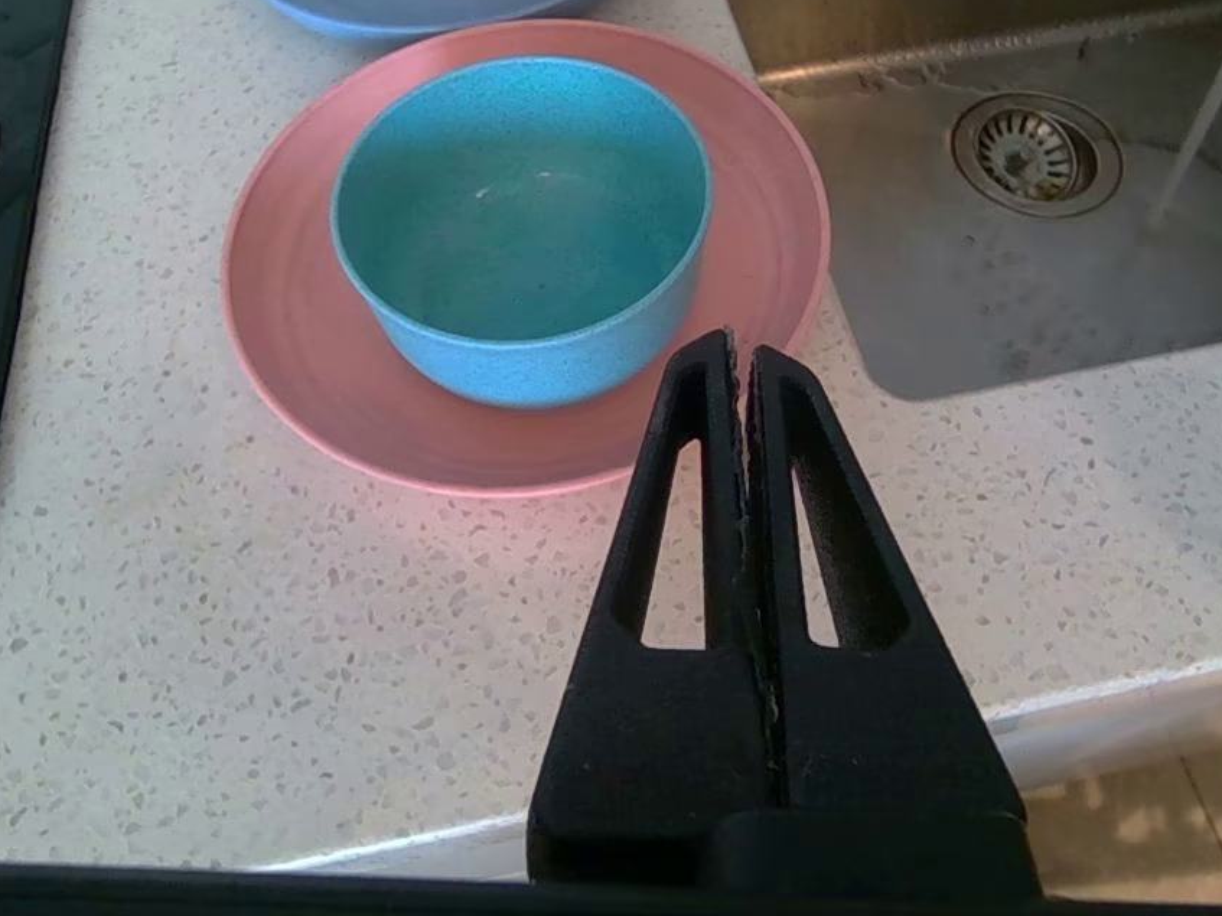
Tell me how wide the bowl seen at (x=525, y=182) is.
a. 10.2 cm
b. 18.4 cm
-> a
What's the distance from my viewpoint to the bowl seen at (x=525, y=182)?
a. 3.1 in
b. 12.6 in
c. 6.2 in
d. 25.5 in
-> b
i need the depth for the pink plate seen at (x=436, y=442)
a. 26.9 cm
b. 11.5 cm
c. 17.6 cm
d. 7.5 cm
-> a
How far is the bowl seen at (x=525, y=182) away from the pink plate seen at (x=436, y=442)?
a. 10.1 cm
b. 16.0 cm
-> a
